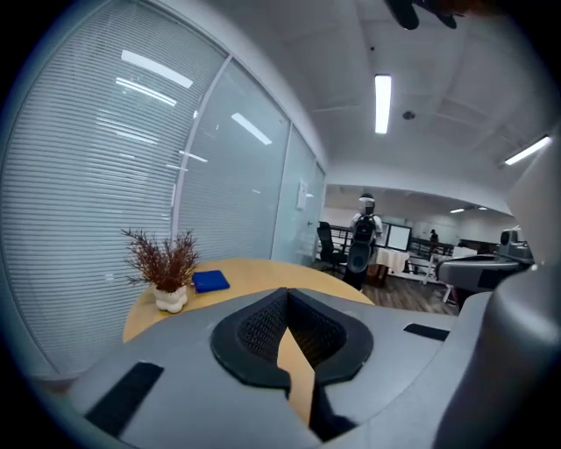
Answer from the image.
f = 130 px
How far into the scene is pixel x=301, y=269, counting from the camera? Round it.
34 in, roughly.
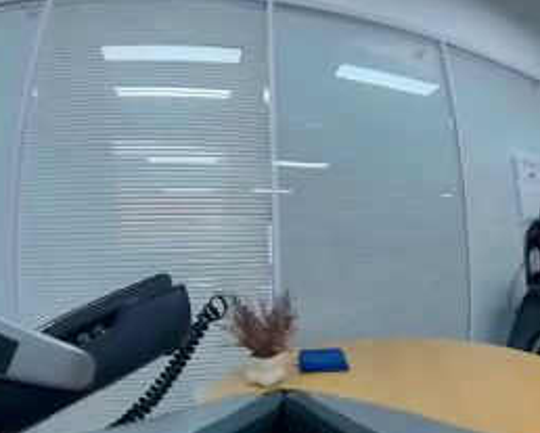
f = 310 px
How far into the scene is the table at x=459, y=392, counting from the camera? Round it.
23 in, roughly.
